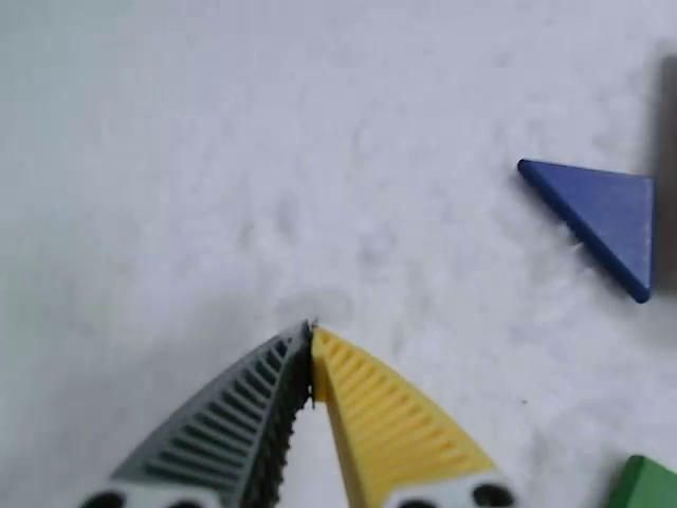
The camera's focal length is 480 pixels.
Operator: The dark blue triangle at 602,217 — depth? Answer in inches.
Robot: 6.7 in
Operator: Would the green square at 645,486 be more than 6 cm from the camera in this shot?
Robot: yes
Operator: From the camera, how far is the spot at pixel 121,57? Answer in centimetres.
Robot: 22.2 cm
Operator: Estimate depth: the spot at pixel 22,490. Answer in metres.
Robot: 0.156 m
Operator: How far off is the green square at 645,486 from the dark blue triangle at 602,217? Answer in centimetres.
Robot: 8.7 cm
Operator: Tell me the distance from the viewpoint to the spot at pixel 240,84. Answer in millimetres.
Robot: 211 mm
